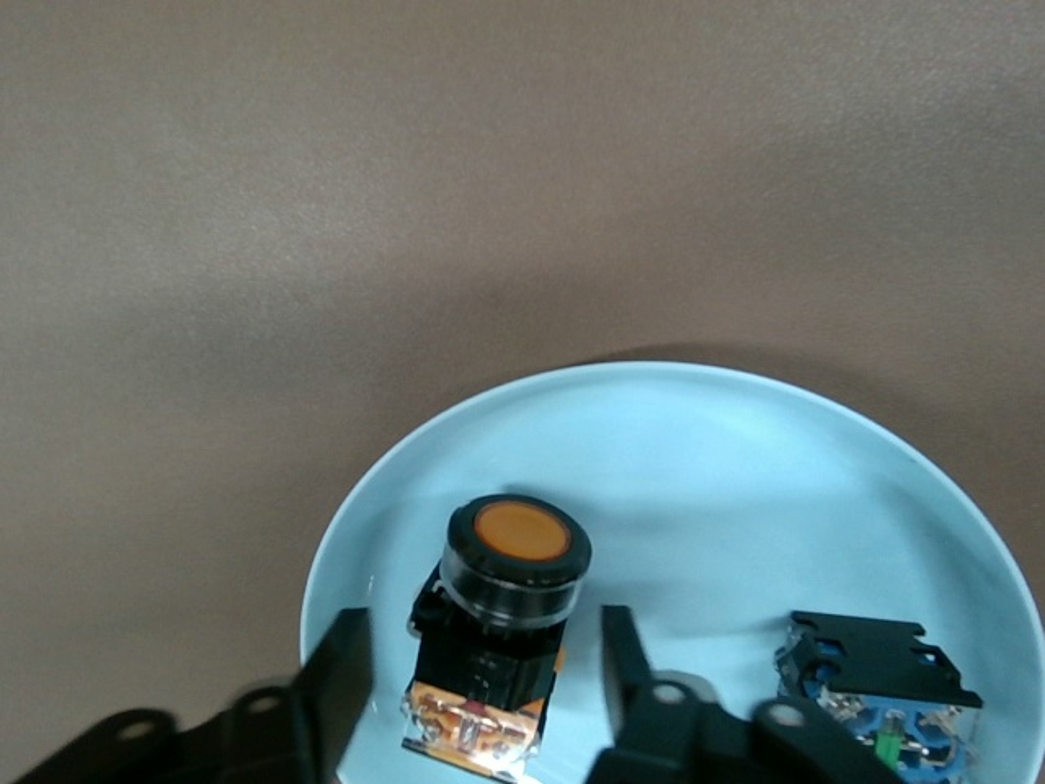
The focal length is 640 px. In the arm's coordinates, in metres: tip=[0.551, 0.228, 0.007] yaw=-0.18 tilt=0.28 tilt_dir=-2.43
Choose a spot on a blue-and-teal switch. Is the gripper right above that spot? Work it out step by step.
Blue-and-teal switch: pixel (876, 694)
Spot straight below the gripper: (487, 638)
Gap right in the picture ≈ 0.090 m
Gap up in the picture ≈ 0.004 m
Picture right, in the arm's axes = (cos(yaw), sin(yaw)) = (cos(-0.18), sin(-0.18)) = (0.984, -0.179)
Picture up, in the arm's axes = (-sin(yaw), cos(yaw)) = (0.179, 0.984)
Move = gap right × picture right + gap up × picture up = 0.090 × (0.984, -0.179) + 0.004 × (0.179, 0.984) = (0.089, -0.012) m
Target = tip + move = (0.551, 0.228) + (0.089, -0.012) = (0.640, 0.216) m
Distance to move = √(0.089² + (-0.012)²) = 0.090 m
Lined up (within 0.02 m)? 0.090 ≥ 0.02, so no
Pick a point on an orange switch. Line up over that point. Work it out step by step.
Orange switch: pixel (498, 631)
Spot straight below the gripper: (487, 638)
Gap right in the picture ≈ 0.006 m
Gap up in the picture ≈ 0.015 m
Picture right, in the arm's axes = (cos(yaw), sin(yaw)) = (cos(-0.18), sin(-0.18)) = (0.984, -0.179)
Picture up, in the arm's axes = (-sin(yaw), cos(yaw)) = (0.179, 0.984)
Move = gap right × picture right + gap up × picture up = 0.006 × (0.984, -0.179) + 0.015 × (0.179, 0.984) = (0.009, 0.014) m
Target = tip + move = (0.551, 0.228) + (0.009, 0.014) = (0.560, 0.242) m
Distance to move = √(0.009² + 0.014²) = 0.017 m
Lined up to begin with (within 0.02 m)? 0.017 < 0.02, so yes
